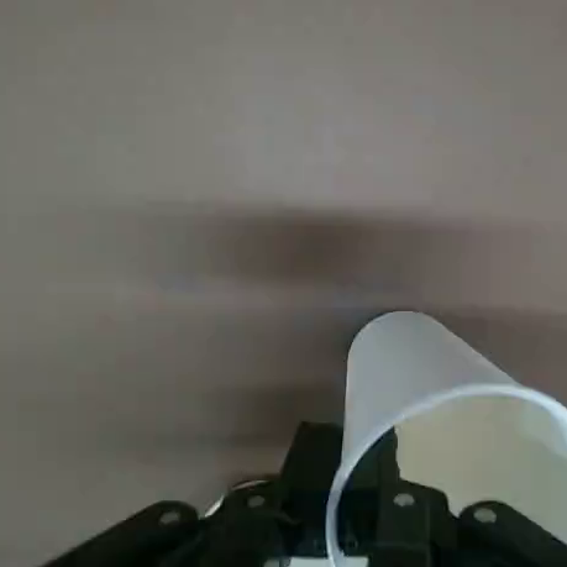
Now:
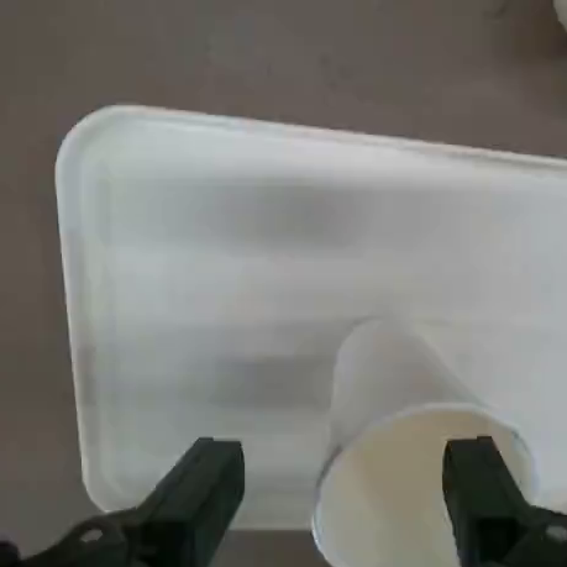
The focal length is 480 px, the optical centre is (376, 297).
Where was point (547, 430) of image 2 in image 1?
out of view
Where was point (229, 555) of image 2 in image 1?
out of view
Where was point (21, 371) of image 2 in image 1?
out of view
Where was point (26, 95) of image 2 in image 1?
[177, 472]
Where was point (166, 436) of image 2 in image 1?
out of view
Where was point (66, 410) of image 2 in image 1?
out of view
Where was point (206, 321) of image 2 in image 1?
out of view
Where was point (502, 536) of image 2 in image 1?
on the gripper
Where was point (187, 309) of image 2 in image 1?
out of view
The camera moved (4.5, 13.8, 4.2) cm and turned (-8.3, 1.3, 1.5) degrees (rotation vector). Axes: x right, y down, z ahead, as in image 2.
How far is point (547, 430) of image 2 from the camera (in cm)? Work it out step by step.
In image 1: out of view, so can't triangulate
Estimated depth ≈ 28.4 cm
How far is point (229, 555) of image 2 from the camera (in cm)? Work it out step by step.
In image 1: out of view, so can't triangulate
Estimated depth ≈ 28.9 cm
